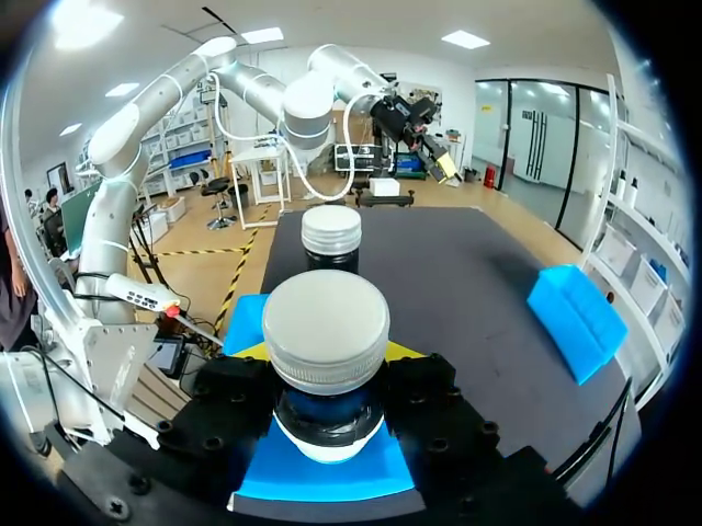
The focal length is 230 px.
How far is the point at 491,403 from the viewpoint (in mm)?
199

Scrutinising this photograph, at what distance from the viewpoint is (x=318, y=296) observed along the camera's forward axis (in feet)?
0.263

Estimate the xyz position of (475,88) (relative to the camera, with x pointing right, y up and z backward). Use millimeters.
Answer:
(2861, 3530, -3236)

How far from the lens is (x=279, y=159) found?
1881 mm

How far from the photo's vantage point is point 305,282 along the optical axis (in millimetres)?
85

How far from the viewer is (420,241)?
0.525 m

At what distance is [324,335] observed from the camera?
2.71 inches

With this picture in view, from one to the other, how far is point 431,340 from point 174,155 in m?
4.698

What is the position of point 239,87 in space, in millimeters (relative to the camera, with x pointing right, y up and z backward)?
(-250, 431, -432)

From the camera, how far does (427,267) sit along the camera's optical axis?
0.441 meters

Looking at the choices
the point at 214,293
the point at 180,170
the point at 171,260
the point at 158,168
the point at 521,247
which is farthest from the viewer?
the point at 180,170

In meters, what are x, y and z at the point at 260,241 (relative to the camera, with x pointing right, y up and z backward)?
(-0.679, 0.132, -1.948)

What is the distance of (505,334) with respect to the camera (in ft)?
0.943

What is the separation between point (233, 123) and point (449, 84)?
4.159 metres

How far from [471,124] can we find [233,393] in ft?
17.802

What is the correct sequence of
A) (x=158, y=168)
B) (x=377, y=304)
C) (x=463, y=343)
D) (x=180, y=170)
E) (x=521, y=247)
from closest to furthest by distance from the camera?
1. (x=377, y=304)
2. (x=463, y=343)
3. (x=521, y=247)
4. (x=158, y=168)
5. (x=180, y=170)

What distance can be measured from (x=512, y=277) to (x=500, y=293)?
3.13 inches

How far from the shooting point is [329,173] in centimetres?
383.4

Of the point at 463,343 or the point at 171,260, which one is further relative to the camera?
the point at 171,260

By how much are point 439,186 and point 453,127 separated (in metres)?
1.743

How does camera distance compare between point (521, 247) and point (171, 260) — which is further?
point (171, 260)

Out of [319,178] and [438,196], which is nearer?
[438,196]

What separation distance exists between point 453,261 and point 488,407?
0.320 meters
